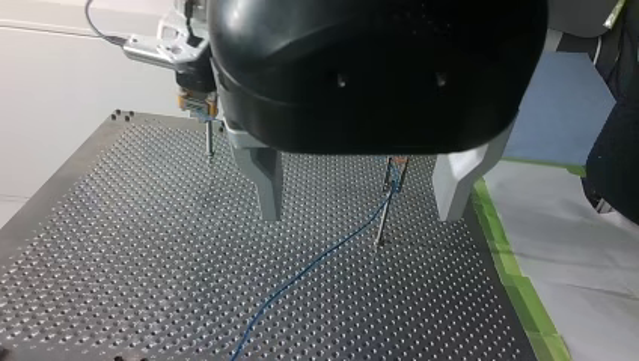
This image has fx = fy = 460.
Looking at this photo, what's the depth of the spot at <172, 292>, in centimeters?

approx. 63.7 centimeters

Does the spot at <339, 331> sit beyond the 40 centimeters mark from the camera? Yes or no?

yes

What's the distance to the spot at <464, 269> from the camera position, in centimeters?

approx. 75.2 centimeters

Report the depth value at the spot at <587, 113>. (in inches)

approx. 51.0 inches

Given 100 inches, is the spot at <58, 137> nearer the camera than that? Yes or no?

yes

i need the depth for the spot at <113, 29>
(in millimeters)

approx. 1451 millimeters

